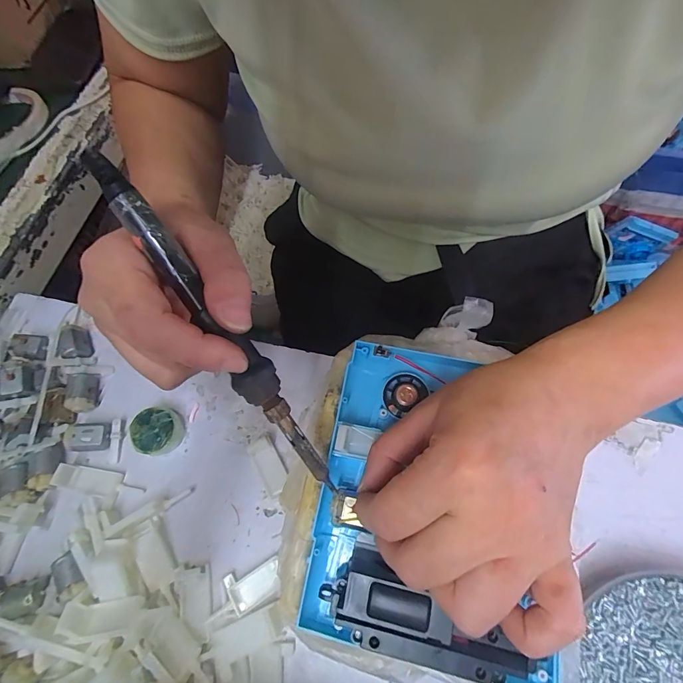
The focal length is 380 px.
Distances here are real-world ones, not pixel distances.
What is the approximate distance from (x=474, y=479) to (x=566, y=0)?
0.20 meters

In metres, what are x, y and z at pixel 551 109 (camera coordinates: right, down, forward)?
(0.104, -0.114, 0.185)

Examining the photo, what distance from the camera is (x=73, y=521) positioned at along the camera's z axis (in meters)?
0.26

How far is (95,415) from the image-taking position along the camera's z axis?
286mm

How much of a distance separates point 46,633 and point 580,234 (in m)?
0.52

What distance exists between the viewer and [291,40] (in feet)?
0.64

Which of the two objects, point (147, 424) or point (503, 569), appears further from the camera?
point (147, 424)

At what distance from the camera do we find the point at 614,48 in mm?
163

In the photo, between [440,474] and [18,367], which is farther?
[18,367]

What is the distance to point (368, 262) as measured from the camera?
1.214 ft

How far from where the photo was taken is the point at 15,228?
0.34 meters

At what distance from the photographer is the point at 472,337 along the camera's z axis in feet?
0.92

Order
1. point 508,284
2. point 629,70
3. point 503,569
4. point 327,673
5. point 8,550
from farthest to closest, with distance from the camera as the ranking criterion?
point 508,284, point 8,550, point 327,673, point 629,70, point 503,569

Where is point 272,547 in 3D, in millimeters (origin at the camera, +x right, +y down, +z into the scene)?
(-46, 135, 247)

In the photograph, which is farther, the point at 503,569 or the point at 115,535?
the point at 115,535

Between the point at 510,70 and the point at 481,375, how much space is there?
14.3cm

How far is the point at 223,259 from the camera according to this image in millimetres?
175

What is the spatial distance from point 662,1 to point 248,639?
369 mm

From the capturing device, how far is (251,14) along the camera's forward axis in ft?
0.64

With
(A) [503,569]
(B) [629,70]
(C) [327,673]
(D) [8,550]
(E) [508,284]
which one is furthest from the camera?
(E) [508,284]

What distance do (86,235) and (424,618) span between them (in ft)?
1.51

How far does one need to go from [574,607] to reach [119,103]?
445 millimetres

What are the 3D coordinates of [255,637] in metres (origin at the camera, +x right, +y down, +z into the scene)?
(-0.051, 0.175, 0.221)
